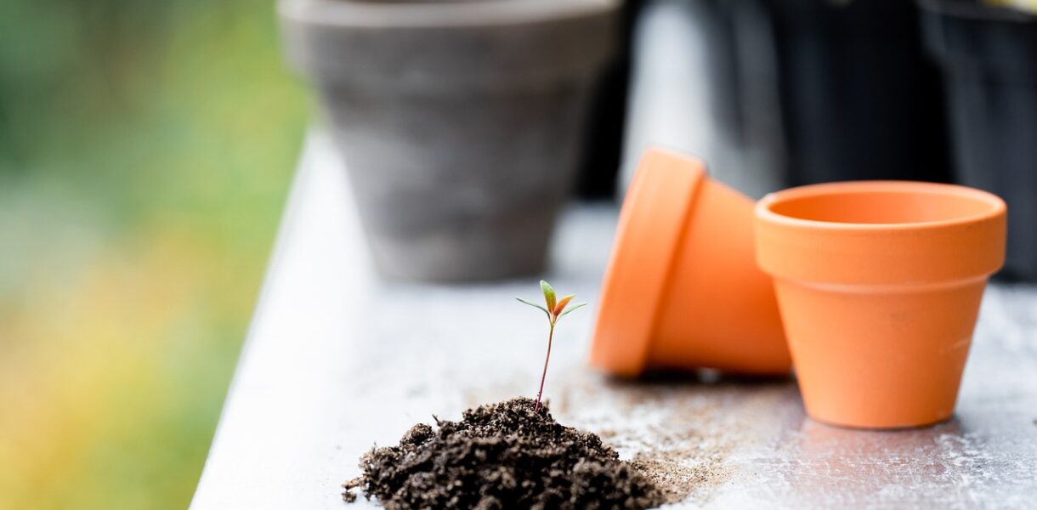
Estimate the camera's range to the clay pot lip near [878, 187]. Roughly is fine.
596 mm.
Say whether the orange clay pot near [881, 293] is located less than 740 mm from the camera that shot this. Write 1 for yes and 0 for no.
1
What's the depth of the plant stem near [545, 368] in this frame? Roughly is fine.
495 mm.
